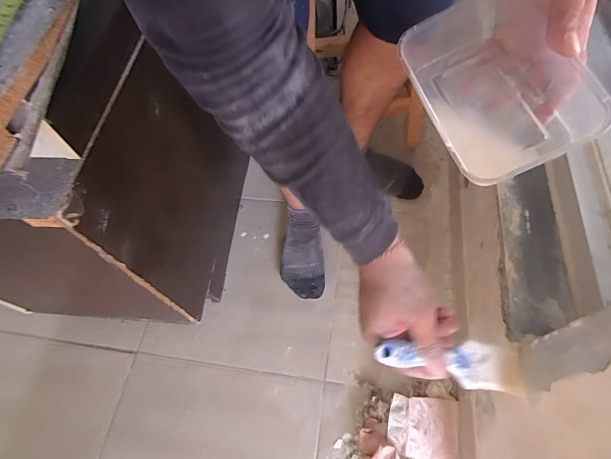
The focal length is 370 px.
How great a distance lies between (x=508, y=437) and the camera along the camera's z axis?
0.439m

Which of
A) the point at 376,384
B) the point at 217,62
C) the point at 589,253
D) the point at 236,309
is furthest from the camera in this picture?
the point at 236,309

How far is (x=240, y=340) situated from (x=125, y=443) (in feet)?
0.890

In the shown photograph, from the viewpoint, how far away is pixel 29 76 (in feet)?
1.056

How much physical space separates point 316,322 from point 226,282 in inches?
8.64

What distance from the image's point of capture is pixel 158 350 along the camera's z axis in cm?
76.2

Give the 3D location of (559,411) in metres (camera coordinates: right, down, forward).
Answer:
(0.233, 0.167, 0.337)

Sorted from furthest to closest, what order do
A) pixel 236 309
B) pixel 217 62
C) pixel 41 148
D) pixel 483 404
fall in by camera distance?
1. pixel 236 309
2. pixel 483 404
3. pixel 41 148
4. pixel 217 62

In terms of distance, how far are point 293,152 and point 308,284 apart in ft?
1.622

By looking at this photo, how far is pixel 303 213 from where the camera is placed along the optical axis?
797mm

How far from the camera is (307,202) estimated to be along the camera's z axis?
348 mm

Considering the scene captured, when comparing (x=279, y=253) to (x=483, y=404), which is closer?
(x=483, y=404)

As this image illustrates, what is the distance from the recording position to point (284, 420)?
680 millimetres

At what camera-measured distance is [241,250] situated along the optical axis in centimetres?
86.2

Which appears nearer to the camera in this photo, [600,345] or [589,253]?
[600,345]

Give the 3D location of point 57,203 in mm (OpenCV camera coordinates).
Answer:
(-243, -25, 360)

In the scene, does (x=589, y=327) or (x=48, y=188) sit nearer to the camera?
(x=589, y=327)

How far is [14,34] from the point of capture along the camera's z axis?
13.45 inches

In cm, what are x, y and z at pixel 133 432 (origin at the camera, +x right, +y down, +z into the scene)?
(-32.4, 38.1, 69.2)

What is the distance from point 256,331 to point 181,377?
6.75 inches

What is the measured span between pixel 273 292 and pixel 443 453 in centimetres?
43.3

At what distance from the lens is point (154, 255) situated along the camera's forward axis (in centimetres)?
54.1

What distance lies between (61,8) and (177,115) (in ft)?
0.913
